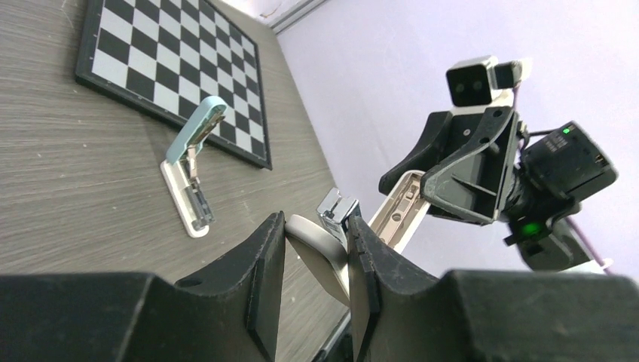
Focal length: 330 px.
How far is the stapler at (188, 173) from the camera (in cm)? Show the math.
True size ≈ 14.0 cm
Edges: (183, 223), (196, 108)
Size in the image = sqrt((196 - 183)^2 + (223 - 108)^2) = 116 px
Distance from the camera = focal length * true size / size in the image = 330 * 14.0 / 116 = 39.8 cm
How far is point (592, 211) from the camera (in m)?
0.66
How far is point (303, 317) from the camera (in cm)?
53.5
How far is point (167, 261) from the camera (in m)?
0.36
